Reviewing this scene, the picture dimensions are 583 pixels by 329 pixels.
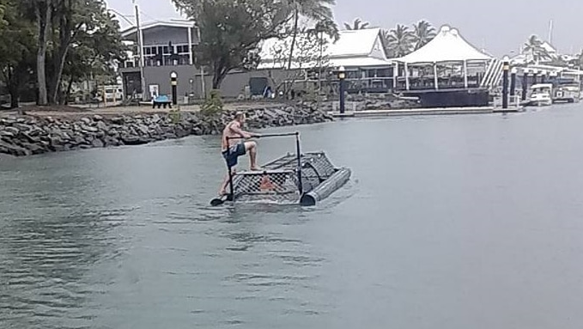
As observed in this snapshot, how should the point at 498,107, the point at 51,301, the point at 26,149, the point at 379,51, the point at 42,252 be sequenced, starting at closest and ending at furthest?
1. the point at 51,301
2. the point at 42,252
3. the point at 26,149
4. the point at 498,107
5. the point at 379,51

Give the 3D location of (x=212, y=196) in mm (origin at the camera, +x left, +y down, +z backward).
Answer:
(1461, 588, -15766)

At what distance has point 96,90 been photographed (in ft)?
181

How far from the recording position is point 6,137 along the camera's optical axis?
89.3ft

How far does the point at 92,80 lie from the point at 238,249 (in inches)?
1827

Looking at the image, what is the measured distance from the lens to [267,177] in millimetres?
14592

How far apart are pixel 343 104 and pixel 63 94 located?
16.5m

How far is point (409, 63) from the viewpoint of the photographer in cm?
5986

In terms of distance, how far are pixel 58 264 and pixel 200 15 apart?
39024 millimetres

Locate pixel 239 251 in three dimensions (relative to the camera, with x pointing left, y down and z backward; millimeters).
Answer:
(659, 1091, -10723)

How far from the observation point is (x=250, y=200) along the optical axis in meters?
14.4

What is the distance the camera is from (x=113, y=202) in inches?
619

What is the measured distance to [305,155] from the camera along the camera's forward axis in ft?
55.8

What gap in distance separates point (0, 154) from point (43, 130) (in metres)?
3.56

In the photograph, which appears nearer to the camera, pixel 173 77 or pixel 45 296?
pixel 45 296

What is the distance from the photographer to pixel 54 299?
8613mm

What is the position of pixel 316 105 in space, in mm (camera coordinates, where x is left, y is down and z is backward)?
(-1447, -3444, -49573)

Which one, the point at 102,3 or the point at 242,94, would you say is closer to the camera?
the point at 102,3

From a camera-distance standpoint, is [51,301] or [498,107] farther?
[498,107]

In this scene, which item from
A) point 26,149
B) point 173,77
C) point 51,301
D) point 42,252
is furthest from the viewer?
point 173,77

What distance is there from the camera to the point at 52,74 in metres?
40.2

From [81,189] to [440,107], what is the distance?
140ft

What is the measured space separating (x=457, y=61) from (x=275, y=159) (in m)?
39.1
